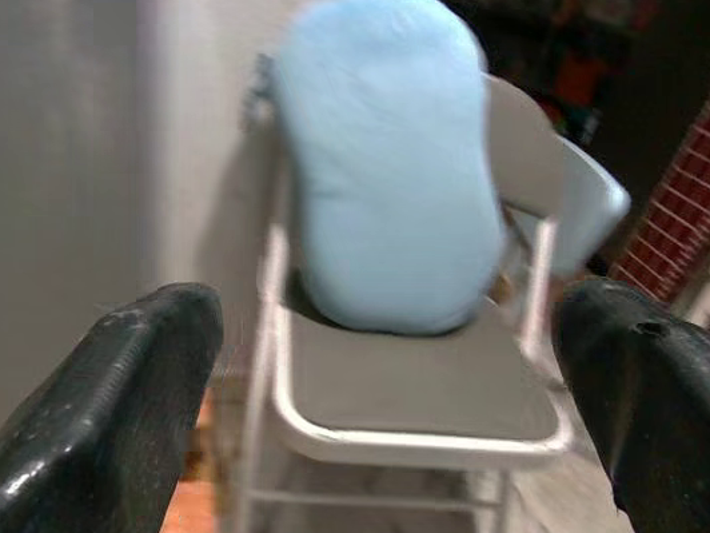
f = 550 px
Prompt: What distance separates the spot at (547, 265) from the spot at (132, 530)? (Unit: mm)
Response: I'd say 817mm.

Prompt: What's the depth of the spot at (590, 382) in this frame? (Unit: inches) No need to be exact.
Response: Estimated at 3in.

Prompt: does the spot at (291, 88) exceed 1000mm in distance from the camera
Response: no

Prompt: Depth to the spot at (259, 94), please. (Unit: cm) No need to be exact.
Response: It's about 70cm away.

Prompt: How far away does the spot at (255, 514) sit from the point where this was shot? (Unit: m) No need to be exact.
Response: Roughly 0.88m from the viewpoint.

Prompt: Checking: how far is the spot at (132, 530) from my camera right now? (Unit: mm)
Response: 67mm from the camera.

